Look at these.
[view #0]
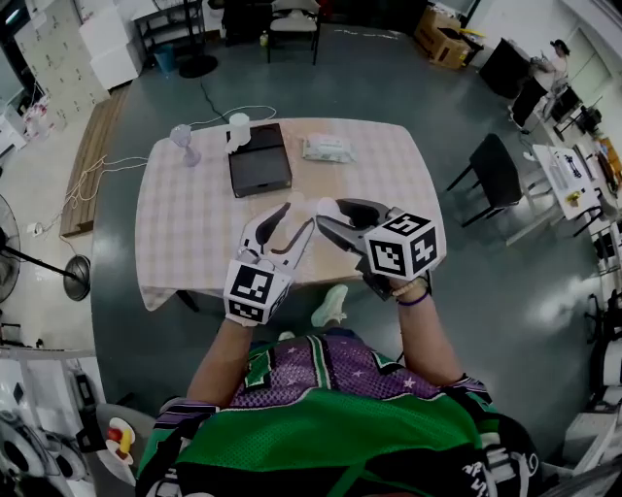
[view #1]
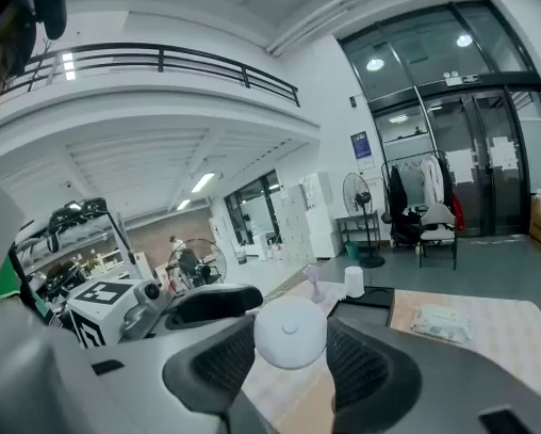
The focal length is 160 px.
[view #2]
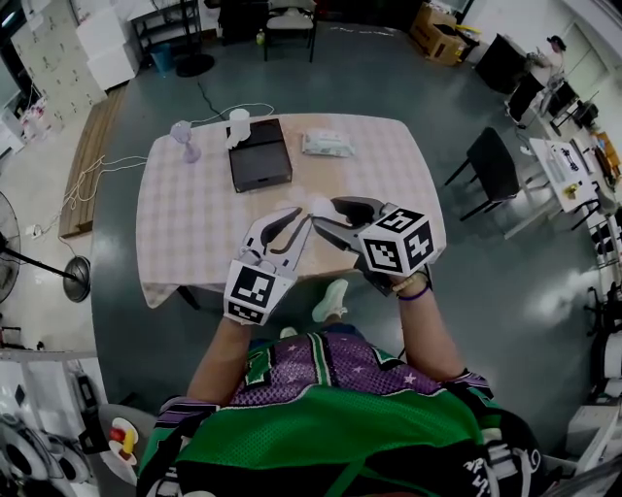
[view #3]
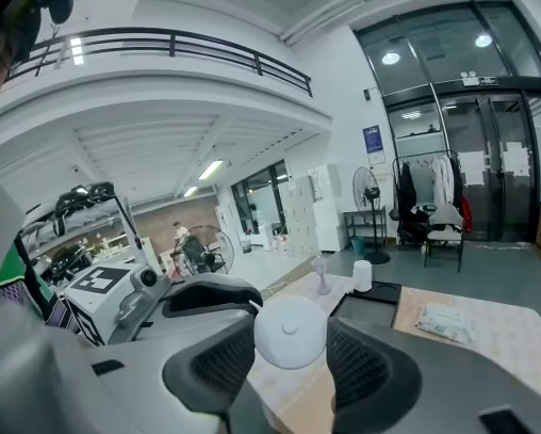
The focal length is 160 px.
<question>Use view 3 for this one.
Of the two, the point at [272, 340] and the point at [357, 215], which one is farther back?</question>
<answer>The point at [357, 215] sits farther back.</answer>
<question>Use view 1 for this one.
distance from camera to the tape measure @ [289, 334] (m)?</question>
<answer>Around 0.08 m.</answer>
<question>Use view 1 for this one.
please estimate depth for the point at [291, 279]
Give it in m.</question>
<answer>3.04 m from the camera.</answer>
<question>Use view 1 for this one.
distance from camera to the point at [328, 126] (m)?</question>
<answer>Estimated at 2.92 m.</answer>
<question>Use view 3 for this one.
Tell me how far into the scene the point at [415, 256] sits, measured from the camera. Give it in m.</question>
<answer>Depth: 1.85 m.</answer>
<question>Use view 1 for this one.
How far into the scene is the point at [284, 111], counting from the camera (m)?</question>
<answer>2.37 m.</answer>
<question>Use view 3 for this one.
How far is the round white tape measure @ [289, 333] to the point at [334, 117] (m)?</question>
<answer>3.65 m or so.</answer>
